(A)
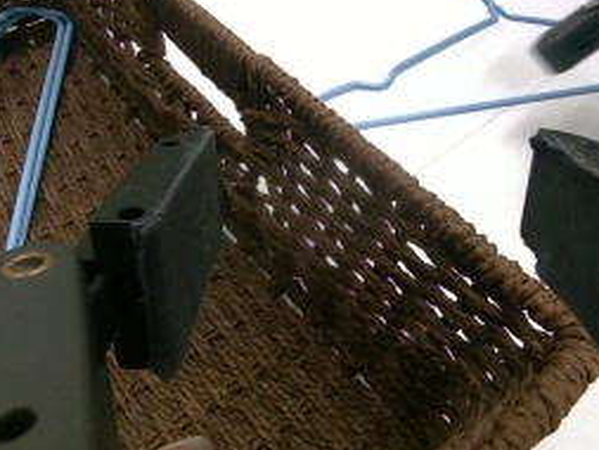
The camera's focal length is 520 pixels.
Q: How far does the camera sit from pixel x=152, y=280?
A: 0.082 m.
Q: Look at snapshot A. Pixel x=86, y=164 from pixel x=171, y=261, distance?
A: Just about 0.238 m.
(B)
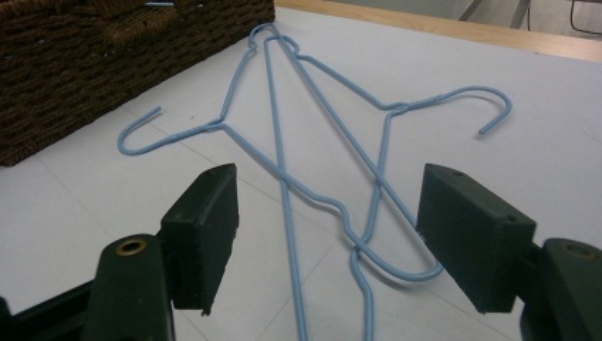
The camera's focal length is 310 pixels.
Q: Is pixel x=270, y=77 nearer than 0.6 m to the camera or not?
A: Yes.
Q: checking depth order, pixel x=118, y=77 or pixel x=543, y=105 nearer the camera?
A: Pretty sure it's pixel x=543, y=105.
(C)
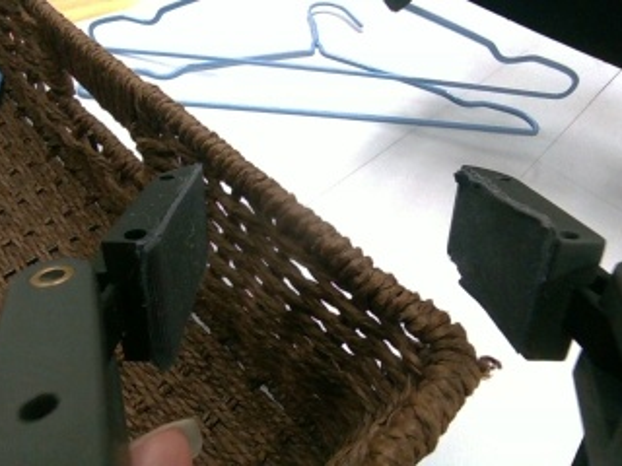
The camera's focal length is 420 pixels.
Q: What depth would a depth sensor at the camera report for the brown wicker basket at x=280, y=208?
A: Its depth is about 0.128 m.
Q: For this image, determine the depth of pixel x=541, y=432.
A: Pixel x=541, y=432 sits about 0.215 m away.
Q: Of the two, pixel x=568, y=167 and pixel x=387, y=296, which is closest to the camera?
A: Pixel x=387, y=296 is closest.
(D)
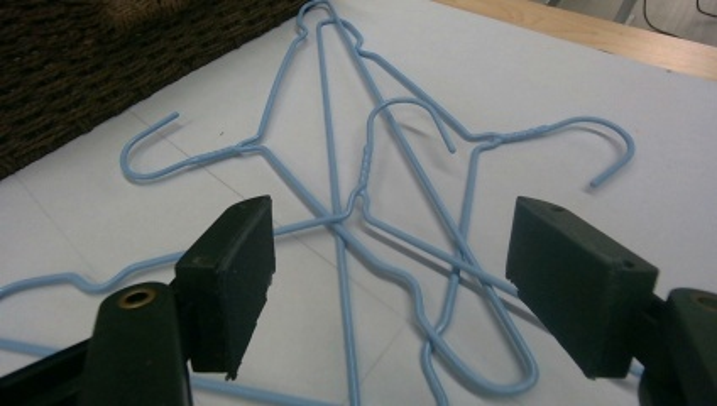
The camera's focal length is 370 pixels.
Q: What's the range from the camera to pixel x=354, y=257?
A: Close to 0.212 m.
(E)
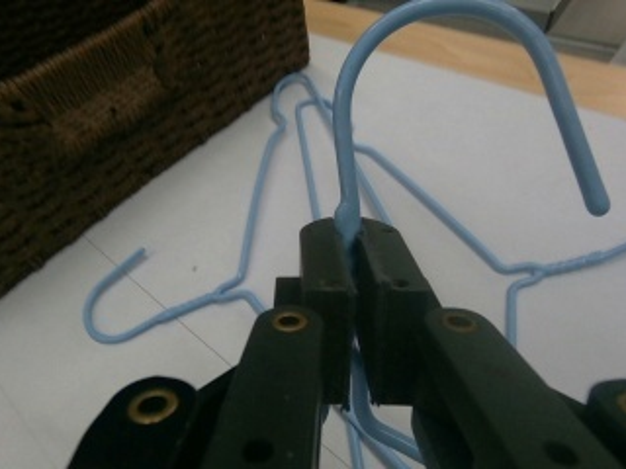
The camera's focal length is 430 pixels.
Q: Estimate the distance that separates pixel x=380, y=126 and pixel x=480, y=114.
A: About 0.076 m.
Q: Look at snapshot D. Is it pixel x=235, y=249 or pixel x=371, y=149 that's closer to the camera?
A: Should be pixel x=235, y=249.
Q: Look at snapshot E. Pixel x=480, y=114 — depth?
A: Maybe 0.326 m.
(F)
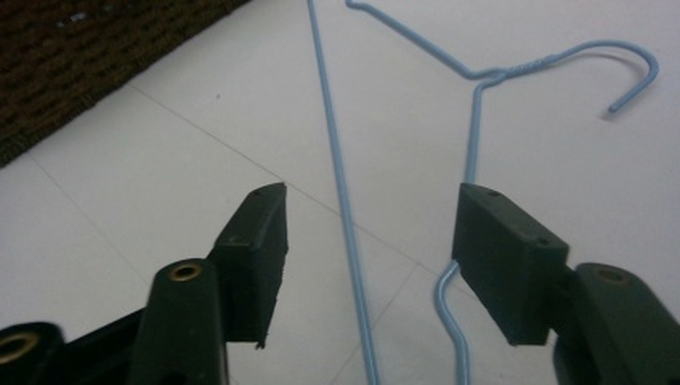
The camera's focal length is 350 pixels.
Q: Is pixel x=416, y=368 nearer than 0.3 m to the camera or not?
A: Yes.
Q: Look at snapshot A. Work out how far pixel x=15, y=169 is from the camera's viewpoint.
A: Its depth is about 0.295 m.
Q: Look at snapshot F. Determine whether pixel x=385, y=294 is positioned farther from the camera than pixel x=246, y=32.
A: No.
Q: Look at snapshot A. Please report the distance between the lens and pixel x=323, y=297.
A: About 0.227 m from the camera.
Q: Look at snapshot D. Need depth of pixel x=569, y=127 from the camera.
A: Depth: 0.265 m.
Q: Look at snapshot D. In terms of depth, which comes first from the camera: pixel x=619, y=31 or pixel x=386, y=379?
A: That would be pixel x=386, y=379.
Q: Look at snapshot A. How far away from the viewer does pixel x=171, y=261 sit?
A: Depth: 0.086 m.
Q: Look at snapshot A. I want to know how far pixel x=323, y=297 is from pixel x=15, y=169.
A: Just about 0.191 m.
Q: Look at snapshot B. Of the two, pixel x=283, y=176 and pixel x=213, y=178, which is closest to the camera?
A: I'd say pixel x=213, y=178.
